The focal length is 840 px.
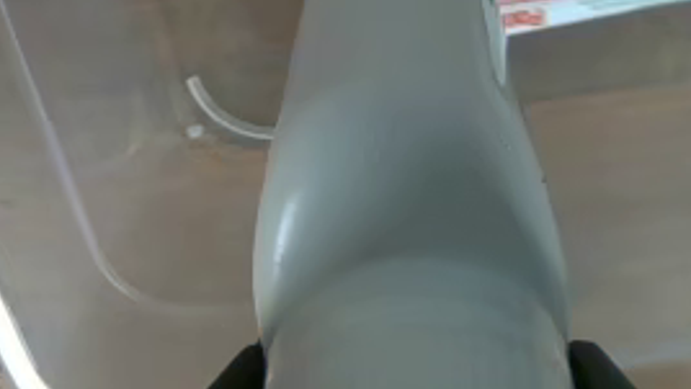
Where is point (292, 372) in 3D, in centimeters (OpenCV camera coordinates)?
(-0.5, 1.6, 8.1)

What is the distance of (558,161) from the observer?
25.0 centimetres

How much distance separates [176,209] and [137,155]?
0.02 metres

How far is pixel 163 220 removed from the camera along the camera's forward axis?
268mm

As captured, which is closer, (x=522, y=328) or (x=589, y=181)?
(x=522, y=328)

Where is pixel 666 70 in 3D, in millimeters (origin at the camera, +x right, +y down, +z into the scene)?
(94, -36, 234)

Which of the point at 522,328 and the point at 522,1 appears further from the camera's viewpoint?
the point at 522,1

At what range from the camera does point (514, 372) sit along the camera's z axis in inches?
3.03

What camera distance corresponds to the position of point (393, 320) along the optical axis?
78 mm

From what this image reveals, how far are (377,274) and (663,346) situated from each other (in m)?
0.23

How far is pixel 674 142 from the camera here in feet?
0.80

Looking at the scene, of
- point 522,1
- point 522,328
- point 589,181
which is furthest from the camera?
point 589,181

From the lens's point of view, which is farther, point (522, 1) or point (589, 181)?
point (589, 181)

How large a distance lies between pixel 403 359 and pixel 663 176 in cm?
19.9

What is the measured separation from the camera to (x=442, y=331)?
77mm

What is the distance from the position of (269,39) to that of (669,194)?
0.429 ft

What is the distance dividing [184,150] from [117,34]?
39 mm

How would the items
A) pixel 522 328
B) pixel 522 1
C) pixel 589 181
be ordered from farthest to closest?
1. pixel 589 181
2. pixel 522 1
3. pixel 522 328

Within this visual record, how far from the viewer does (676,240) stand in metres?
0.26

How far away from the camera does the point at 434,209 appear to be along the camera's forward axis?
84 millimetres

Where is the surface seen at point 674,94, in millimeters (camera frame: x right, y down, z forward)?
(97, -29, 238)

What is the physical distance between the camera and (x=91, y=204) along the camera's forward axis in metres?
0.27

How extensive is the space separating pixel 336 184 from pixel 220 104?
0.17m
